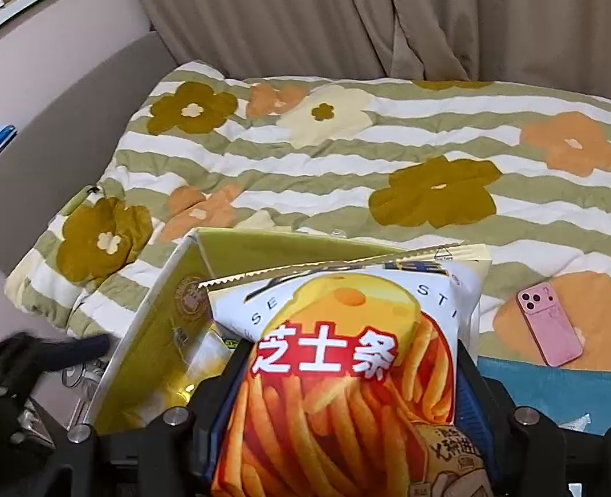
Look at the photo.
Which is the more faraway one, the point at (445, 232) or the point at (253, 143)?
The point at (253, 143).

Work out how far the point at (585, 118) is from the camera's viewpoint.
670 millimeters.

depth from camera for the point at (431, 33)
887 millimeters.

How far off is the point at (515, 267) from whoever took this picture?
514 millimeters.

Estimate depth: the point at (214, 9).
1103 millimeters.

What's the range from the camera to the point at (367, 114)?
916 millimeters.

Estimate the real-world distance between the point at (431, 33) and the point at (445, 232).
709 millimeters.

